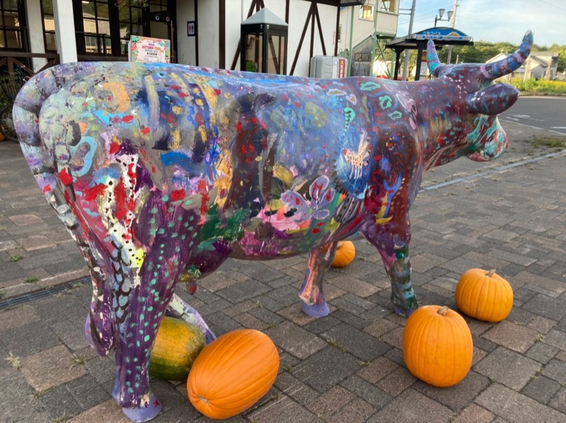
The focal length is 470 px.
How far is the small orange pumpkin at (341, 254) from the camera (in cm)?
432.8
